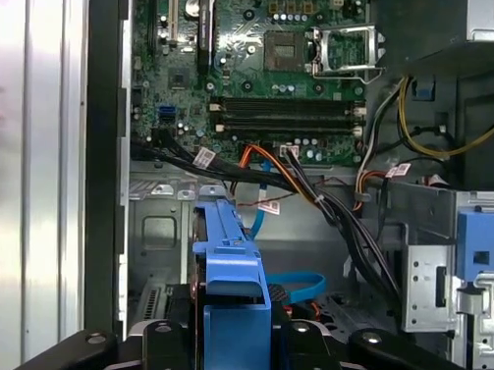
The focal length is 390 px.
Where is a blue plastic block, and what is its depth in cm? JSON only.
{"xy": [487, 236], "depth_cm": 25.9}
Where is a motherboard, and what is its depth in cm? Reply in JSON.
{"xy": [229, 3], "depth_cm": 40.8}
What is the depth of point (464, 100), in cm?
41.7
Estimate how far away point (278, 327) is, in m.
0.120
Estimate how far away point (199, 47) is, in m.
0.339
